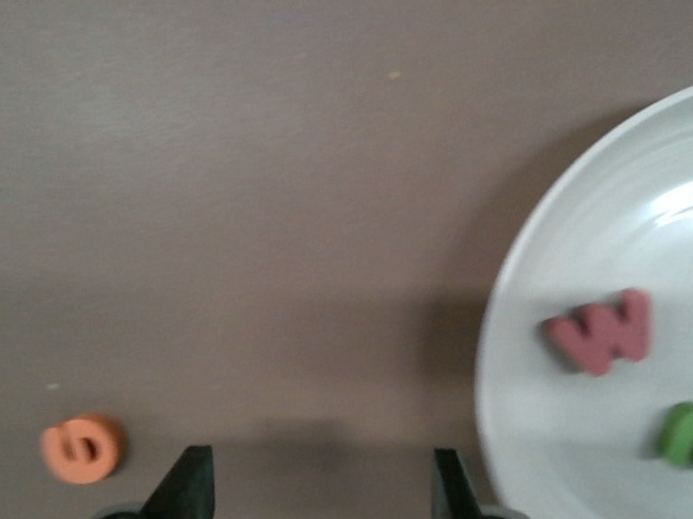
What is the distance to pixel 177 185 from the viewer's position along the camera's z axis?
196 mm

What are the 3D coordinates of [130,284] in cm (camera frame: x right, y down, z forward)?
(-8.0, 0.9, 20.0)

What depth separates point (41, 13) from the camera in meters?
0.192

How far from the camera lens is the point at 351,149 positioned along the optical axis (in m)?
0.193

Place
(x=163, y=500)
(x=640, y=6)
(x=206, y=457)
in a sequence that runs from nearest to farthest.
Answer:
(x=163, y=500), (x=206, y=457), (x=640, y=6)

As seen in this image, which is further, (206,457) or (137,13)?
(137,13)

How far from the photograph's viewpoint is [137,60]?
19.2cm

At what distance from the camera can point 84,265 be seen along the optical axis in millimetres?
199

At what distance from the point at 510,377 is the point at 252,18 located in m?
0.153

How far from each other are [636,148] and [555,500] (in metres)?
0.127

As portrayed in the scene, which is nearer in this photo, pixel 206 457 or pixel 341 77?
pixel 206 457

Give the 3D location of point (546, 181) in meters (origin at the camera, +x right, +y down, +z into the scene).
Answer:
(0.072, -0.028, 0.192)

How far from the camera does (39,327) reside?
20.2 centimetres

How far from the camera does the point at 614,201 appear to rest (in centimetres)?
18.3

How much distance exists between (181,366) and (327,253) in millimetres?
69

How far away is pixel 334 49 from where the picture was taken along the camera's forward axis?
0.190 metres

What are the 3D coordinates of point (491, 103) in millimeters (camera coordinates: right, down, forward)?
(51, -55, 190)

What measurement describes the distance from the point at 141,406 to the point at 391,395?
95 millimetres

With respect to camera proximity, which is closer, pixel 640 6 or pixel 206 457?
pixel 206 457

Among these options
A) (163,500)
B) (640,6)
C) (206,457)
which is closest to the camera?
(163,500)

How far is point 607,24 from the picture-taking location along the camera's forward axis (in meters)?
0.187

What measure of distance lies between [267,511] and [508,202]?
149 millimetres

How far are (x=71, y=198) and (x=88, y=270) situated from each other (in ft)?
0.088
